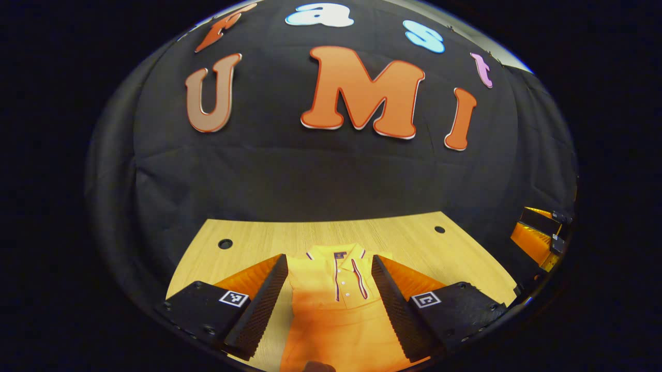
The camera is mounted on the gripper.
Which one is more distant from the lens: point (427, 251) or the shirt @ (336, 305)?
Answer: Point (427, 251).
Which one is more distant from the lens: point (455, 231) or point (281, 118)?
Answer: Point (455, 231).
Does the gap between the lens and point (423, 97) exceed 30 cm? Write 1 for yes and 0 for no.
Answer: 1
What is the distance between the camera and point (447, 254)?
Answer: About 44.2 cm.
Can you measure the shirt @ (336, 305) to point (455, 231)?
Answer: About 62.4 cm.
